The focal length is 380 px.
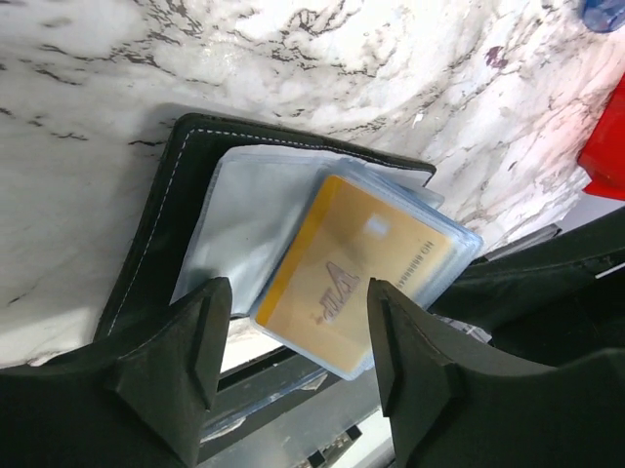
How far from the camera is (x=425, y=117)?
0.179 metres

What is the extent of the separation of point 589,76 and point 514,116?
3.51 inches

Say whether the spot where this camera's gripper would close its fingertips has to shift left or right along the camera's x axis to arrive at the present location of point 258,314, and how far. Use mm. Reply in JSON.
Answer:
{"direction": "left", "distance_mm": 21}

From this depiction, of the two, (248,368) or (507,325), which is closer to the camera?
(507,325)

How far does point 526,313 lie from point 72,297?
0.678 feet

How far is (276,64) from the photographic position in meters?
0.110

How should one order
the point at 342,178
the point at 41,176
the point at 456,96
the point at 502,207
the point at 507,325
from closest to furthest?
the point at 41,176 → the point at 342,178 → the point at 456,96 → the point at 507,325 → the point at 502,207

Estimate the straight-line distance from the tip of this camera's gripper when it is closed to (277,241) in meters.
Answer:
0.024

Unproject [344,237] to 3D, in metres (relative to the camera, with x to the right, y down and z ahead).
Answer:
(0.012, -0.001, 0.162)

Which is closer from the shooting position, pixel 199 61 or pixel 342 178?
pixel 199 61

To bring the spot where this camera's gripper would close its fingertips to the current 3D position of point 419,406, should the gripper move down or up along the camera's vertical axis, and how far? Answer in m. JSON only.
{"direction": "down", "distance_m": 0.018}

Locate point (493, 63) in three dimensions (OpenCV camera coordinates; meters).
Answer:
(0.086, -0.084, 0.182)

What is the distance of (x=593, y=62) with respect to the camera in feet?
0.858

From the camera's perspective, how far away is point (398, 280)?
0.165 meters

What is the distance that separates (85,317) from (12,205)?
0.054 meters

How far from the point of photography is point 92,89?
86 mm

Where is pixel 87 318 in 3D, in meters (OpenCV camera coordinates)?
(-0.080, 0.028, 0.133)

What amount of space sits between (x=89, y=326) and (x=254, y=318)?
2.87 inches

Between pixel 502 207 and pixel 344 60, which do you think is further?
pixel 502 207

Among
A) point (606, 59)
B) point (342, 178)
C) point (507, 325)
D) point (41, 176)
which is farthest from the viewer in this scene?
point (606, 59)

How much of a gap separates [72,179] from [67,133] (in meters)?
0.013

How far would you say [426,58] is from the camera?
149mm

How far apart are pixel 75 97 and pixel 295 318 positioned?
0.130m

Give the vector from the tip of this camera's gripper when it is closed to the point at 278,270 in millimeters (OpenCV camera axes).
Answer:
(-10, -4, 26)

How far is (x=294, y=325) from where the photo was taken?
186mm

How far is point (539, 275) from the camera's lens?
0.562 feet

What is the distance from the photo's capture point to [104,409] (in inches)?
2.45
